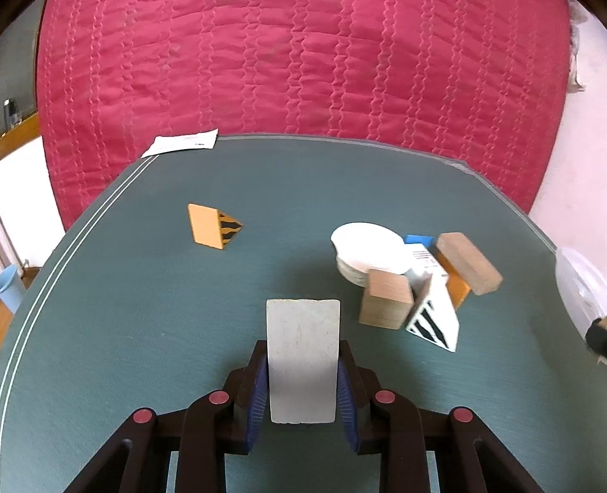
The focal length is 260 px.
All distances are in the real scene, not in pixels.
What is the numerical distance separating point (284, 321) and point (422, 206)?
29.6cm

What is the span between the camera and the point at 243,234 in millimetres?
240

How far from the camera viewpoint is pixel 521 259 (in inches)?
10.36

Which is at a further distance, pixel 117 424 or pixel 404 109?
pixel 404 109

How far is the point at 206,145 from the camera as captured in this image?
1.482ft

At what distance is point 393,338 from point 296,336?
0.306 feet

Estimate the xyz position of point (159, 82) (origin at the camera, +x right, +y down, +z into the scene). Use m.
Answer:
(-0.325, -0.391, 0.448)

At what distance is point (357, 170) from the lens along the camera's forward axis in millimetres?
399

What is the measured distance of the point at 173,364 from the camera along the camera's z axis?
13.3cm

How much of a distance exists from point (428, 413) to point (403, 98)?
67.6 cm

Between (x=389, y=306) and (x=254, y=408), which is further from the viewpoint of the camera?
(x=389, y=306)

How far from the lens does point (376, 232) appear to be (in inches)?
8.63

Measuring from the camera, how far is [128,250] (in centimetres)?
21.1

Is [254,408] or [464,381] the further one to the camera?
[464,381]

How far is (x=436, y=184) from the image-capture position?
16.15 inches

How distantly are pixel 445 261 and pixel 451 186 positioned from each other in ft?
0.98

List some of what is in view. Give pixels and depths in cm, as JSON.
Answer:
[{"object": "white block", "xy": [303, 359], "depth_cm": 9.9}]

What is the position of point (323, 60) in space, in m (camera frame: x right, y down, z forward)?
(0.043, -0.423, 0.481)
